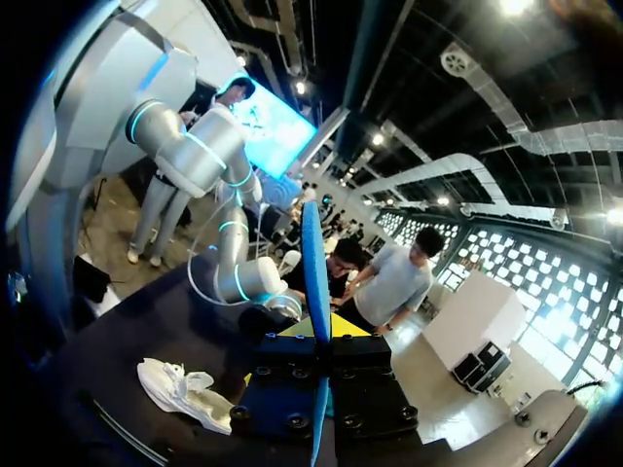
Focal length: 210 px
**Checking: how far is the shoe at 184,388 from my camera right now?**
Looks like 21.2 centimeters.

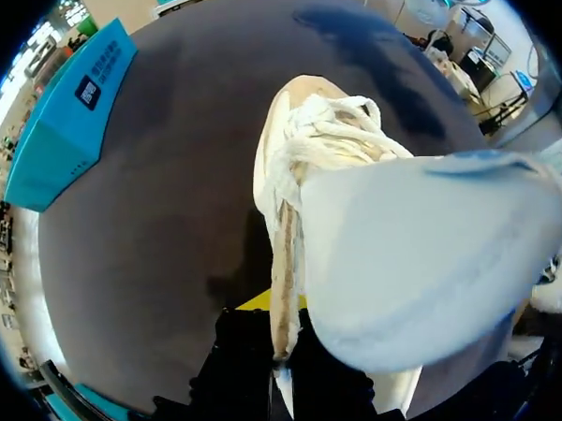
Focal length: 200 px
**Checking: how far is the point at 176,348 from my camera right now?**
Looks like 14.8 centimeters.

